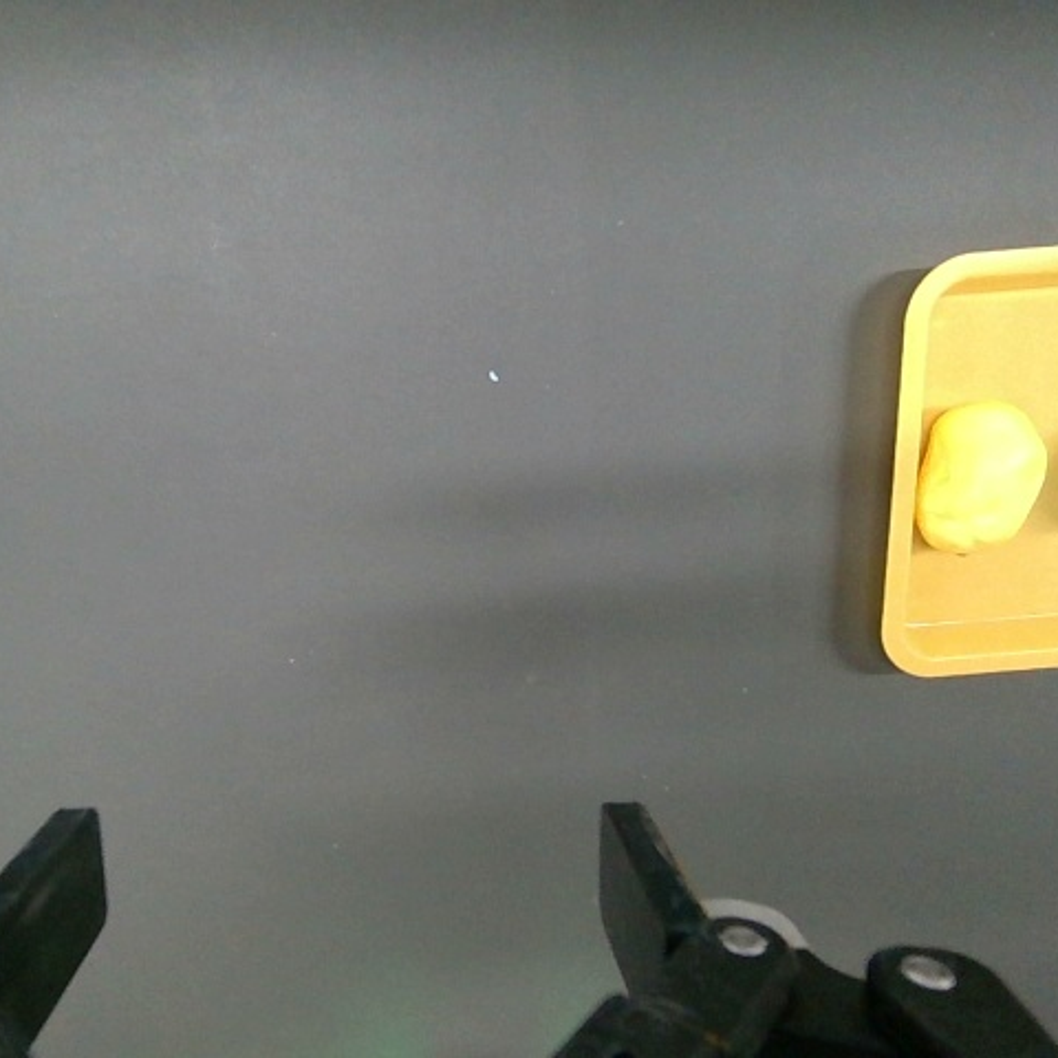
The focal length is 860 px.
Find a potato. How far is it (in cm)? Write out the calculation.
Location: (979, 472)
Edges: (962, 554), (1000, 402)
Span in pixels = sqrt((1000 - 962)^2 + (554 - 402)^2) = 157 px
True span ≈ 9.2 cm
Distance = focal length * true span / span in pixels = 860 * 9.2 / 157 = 50.4 cm
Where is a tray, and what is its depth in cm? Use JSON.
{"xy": [997, 644], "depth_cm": 55.3}
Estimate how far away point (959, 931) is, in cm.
62.8
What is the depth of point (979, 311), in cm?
51.4
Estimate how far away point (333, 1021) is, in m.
0.635
